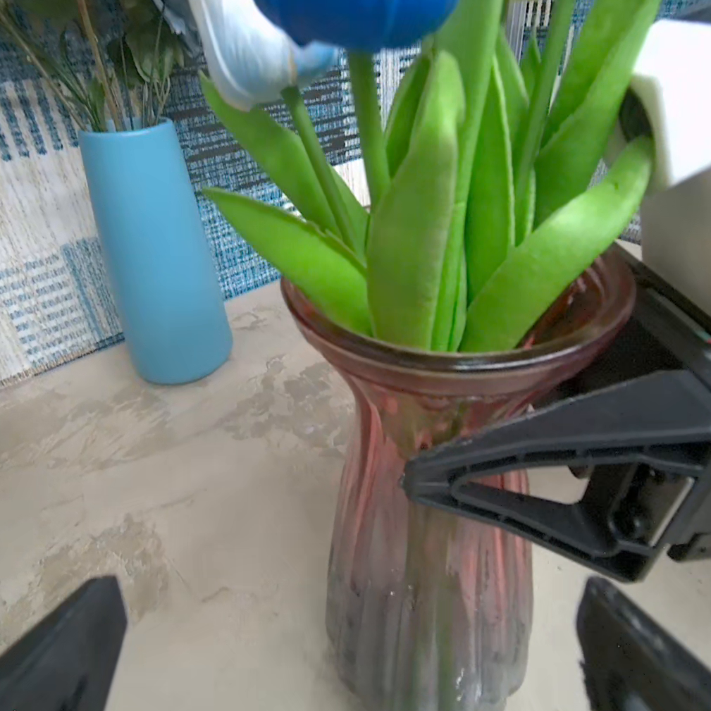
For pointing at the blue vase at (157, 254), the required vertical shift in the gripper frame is down.
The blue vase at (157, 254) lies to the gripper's left.
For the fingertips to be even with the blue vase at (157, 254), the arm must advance 320 mm.
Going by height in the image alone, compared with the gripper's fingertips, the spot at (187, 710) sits lower.
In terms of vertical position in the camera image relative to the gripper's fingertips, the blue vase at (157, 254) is further up.
